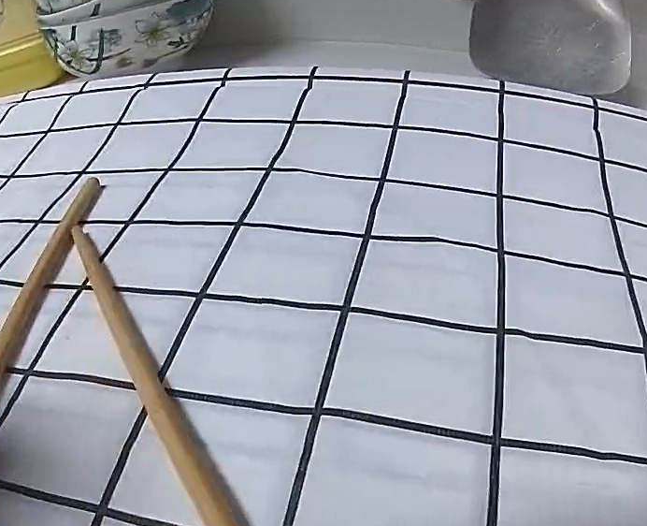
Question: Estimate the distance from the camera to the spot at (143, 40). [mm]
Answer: 318

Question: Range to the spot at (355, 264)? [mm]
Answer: 193

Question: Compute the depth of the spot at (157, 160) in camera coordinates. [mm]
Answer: 260

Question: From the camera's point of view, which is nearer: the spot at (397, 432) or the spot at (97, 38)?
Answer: spot at (397, 432)

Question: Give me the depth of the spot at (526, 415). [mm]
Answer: 143

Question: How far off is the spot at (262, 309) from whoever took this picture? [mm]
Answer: 177

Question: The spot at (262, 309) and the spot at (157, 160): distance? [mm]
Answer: 120

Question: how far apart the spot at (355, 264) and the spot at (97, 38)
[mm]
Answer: 232

